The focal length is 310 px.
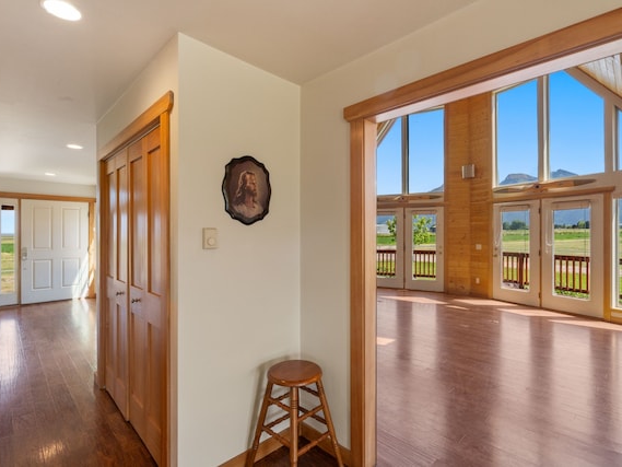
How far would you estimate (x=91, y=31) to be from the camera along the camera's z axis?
1.62 meters

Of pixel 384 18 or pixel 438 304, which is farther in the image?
pixel 438 304

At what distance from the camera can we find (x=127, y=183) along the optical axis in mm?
2344

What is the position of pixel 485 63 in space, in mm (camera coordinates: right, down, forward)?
(765, -740, 1343)

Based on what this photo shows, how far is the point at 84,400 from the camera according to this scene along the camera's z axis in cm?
268

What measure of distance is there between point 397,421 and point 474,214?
575 centimetres

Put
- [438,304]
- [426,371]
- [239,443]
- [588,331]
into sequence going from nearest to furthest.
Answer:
[239,443] → [426,371] → [588,331] → [438,304]

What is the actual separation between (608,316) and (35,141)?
8.56 meters

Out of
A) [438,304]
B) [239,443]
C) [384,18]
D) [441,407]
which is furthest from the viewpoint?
[438,304]

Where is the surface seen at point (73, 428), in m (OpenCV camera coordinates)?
(-1.73, 1.43, 2.30)

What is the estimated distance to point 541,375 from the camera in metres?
3.05

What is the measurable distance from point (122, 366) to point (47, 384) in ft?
3.92

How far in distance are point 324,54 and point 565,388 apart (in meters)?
3.47

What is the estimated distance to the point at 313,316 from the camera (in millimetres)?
2146

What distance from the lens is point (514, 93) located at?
21.1 feet

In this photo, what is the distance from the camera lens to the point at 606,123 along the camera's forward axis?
506cm

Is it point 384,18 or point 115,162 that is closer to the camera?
point 384,18

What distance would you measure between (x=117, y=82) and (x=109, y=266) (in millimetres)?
1534

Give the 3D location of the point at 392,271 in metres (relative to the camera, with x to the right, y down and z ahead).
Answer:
(2.20, 1.02, 8.25)

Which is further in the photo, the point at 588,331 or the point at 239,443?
the point at 588,331

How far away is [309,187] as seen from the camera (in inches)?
85.4

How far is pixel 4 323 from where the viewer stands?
5003 mm

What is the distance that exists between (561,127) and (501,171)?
48.2 inches
